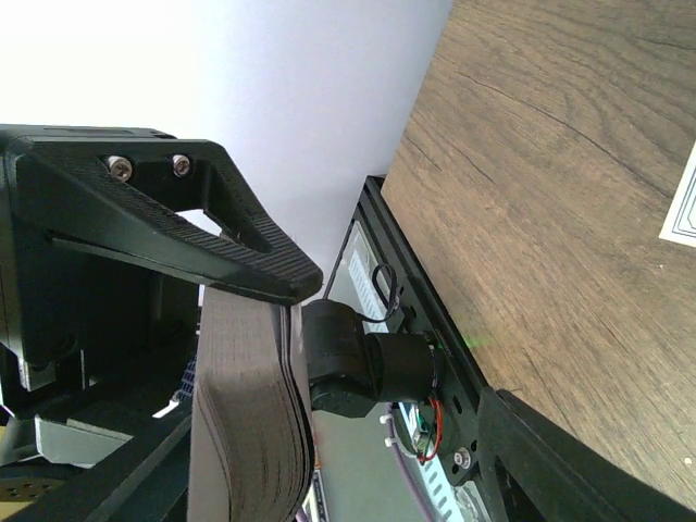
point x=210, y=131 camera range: 528 millimeters
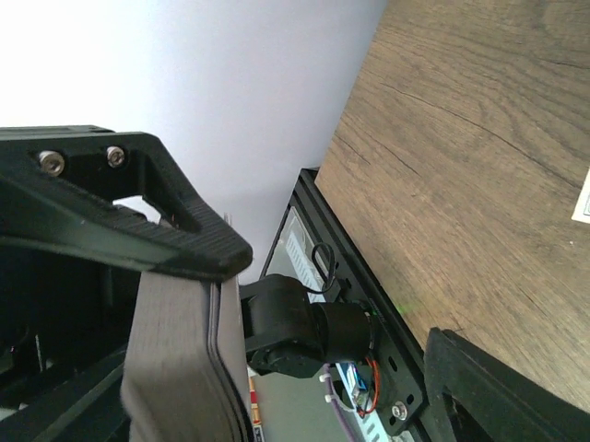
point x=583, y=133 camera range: 225 millimeters
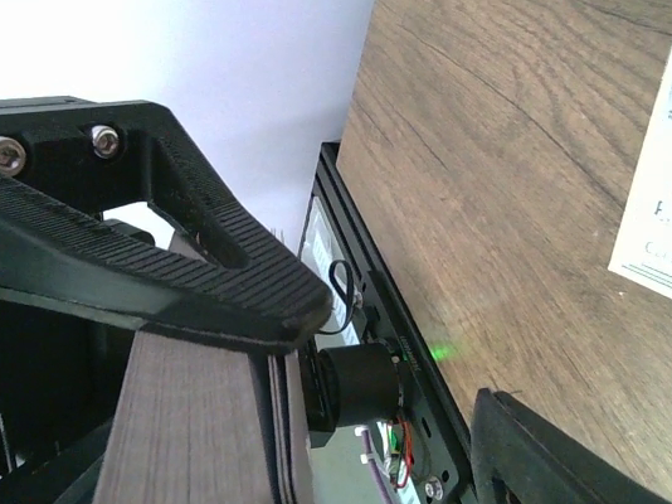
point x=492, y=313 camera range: 301 millimeters
